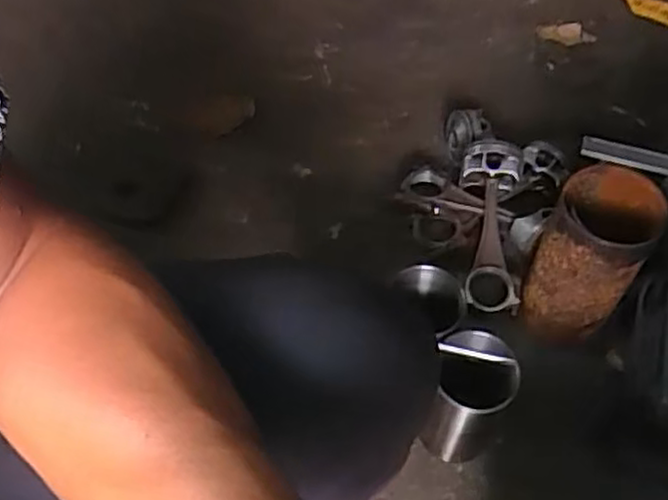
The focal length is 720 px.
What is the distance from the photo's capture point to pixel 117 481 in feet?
0.849

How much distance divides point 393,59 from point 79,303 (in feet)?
2.748

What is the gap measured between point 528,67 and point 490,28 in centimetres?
14.5

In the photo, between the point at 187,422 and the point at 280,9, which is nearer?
the point at 187,422

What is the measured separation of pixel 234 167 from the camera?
3.168ft

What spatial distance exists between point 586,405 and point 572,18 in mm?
649

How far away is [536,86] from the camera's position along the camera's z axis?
100.5 cm

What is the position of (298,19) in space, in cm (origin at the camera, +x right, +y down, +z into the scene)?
(-5.5, -36.3, 112.5)

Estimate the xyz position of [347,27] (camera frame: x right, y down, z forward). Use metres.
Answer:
(0.021, -0.352, 1.131)

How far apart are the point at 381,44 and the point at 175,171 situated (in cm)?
36.2

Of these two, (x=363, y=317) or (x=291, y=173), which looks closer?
(x=363, y=317)

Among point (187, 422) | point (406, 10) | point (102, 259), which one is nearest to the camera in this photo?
point (187, 422)

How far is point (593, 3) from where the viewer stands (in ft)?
3.623

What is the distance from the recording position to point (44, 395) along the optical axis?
0.922ft

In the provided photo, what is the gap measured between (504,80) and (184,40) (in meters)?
0.519

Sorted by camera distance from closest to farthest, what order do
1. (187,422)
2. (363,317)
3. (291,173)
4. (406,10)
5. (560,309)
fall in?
1. (187,422)
2. (363,317)
3. (560,309)
4. (291,173)
5. (406,10)

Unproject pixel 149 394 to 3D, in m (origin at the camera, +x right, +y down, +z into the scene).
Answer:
(-0.069, 0.054, 0.269)

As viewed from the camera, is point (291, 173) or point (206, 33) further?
point (206, 33)

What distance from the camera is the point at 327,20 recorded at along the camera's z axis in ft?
3.746

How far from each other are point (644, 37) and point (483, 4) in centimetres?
24.8

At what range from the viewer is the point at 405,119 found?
1008 mm

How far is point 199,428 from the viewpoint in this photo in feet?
0.863

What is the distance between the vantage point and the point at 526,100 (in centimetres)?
100.2
